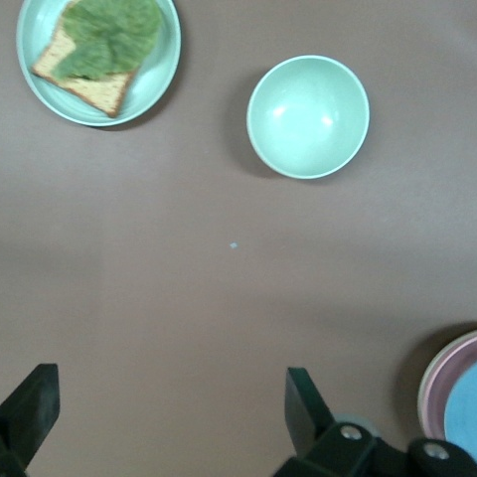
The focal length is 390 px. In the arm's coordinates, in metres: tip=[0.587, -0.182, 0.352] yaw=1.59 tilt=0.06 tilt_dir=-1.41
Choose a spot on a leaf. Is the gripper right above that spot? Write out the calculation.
Leaf: at (98, 55)
Where the gripper would land: (204, 264)
Offset right in the picture ≈ -0.119 m
Offset up in the picture ≈ 0.256 m
Picture right, in the arm's axes = (cos(yaw), sin(yaw)) = (cos(1.59), sin(1.59)) = (-0.019, 1.000)
Picture up, in the arm's axes = (-sin(yaw), cos(yaw)) = (-1.000, -0.019)
Move = offset right × picture right + offset up × picture up = -0.119 × (-0.019, 1.000) + 0.256 × (-1.000, -0.019) = (-0.254, -0.124) m
New position = tip + move = (0.587, -0.182) + (-0.254, -0.124) = (0.333, -0.306) m
Distance to move = √((-0.254)² + (-0.124)²) = 0.283 m
Lined up (within 0.02 m)? 0.283 ≥ 0.02, so no
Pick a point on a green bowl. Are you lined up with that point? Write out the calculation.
Green bowl: at (308, 117)
Where the gripper would land: (204, 264)
Offset right in the picture ≈ 0.132 m
Offset up in the picture ≈ 0.185 m
Picture right, in the arm's axes = (cos(yaw), sin(yaw)) = (cos(1.59), sin(1.59)) = (-0.019, 1.000)
Picture up, in the arm's axes = (-sin(yaw), cos(yaw)) = (-1.000, -0.019)
Move = offset right × picture right + offset up × picture up = 0.132 × (-0.019, 1.000) + 0.185 × (-1.000, -0.019) = (-0.188, 0.128) m
New position = tip + move = (0.587, -0.182) + (-0.188, 0.128) = (0.399, -0.054) m
Distance to move = √((-0.188)² + 0.128²) = 0.227 m
Lined up (within 0.02 m)? 0.227 ≥ 0.02, so no
